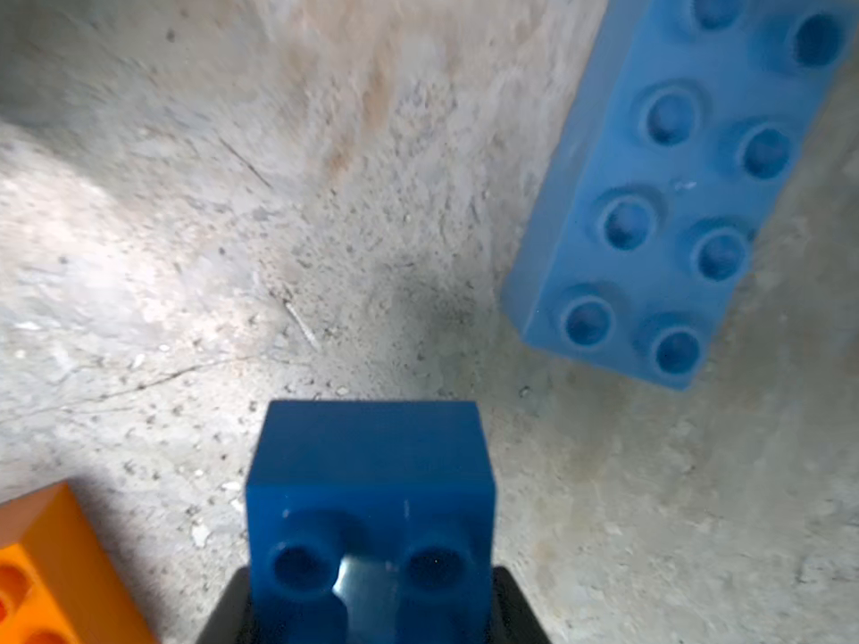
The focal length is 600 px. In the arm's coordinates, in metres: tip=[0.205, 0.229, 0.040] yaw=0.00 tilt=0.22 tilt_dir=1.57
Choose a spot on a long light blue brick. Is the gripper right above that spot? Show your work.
Long light blue brick: pixel (677, 166)
Where the gripper would land: (360, 602)
Gap right in the image: about 0.051 m
Gap up in the image: about 0.062 m
Image right, in the arm's axes = (cos(yaw), sin(yaw)) = (cos(0.00), sin(0.00)) = (1.000, 0.000)
Image up, in the arm's axes = (-sin(yaw), cos(yaw)) = (0.000, 1.000)
Move = gap right * image right + gap up * image up = 0.051 * (1.000, 0.000) + 0.062 * (0.000, 1.000) = (0.051, 0.062) m
Target = tip + move = (0.205, 0.229) + (0.051, 0.062) = (0.256, 0.291) m
Length of the move = sqrt(0.051^2 + 0.062^2) = 0.080 m
Lined up (within 0.02 m)? 0.080 >= 0.02, so no
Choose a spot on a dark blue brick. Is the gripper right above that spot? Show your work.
Dark blue brick: pixel (371, 471)
Where the gripper would land: (360, 602)
Gap right in the image: about 0.001 m
Gap up in the image: about 0.028 m
Image right, in the arm's axes = (cos(yaw), sin(yaw)) = (cos(0.00), sin(0.00)) = (1.000, 0.000)
Image up, in the arm's axes = (-sin(yaw), cos(yaw)) = (0.000, 1.000)
Move = gap right * image right + gap up * image up = 0.001 * (1.000, 0.000) + 0.028 * (0.000, 1.000) = (0.001, 0.028) m
Target = tip + move = (0.205, 0.229) + (0.001, 0.028) = (0.206, 0.257) m
Length of the move = sqrt(0.001^2 + 0.028^2) = 0.028 m
Lined up (within 0.02 m)? 0.028 >= 0.02, so no
